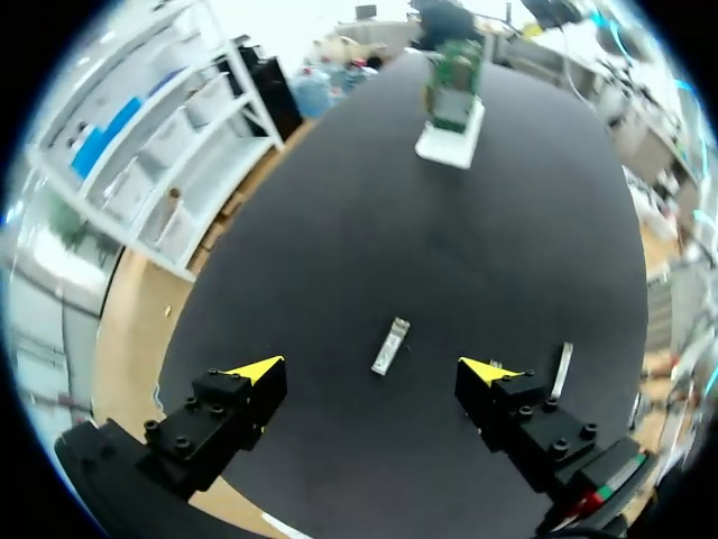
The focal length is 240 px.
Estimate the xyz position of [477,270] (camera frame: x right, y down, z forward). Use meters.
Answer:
(0.114, -0.005, 0.234)

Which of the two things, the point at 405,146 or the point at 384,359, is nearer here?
the point at 384,359

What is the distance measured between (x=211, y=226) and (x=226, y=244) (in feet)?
4.241

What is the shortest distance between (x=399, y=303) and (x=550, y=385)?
0.190 m

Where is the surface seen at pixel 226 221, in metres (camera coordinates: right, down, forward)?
(-0.932, -0.342, 1.297)

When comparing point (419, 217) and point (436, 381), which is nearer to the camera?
point (436, 381)

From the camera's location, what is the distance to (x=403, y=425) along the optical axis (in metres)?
0.184

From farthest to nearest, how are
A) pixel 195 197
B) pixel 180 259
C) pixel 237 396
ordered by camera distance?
pixel 195 197
pixel 180 259
pixel 237 396

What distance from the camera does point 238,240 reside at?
29.6 cm

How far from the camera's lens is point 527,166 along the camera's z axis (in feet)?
0.931

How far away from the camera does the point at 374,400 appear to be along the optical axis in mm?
198

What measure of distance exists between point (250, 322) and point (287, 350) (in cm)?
6.0

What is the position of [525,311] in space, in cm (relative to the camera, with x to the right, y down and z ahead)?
(16.4, 3.9, 20.8)

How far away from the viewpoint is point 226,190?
122.4 centimetres

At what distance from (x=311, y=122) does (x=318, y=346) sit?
2.008 m

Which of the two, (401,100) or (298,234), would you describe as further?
(401,100)

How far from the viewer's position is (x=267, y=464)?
0.176 m

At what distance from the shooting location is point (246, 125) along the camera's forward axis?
4.569 feet

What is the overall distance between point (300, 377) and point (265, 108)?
179.9cm

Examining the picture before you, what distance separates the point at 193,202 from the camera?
1.226 m

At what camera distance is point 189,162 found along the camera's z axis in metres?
1.177

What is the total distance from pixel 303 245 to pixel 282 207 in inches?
3.14

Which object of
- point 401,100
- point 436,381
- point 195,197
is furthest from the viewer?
point 195,197
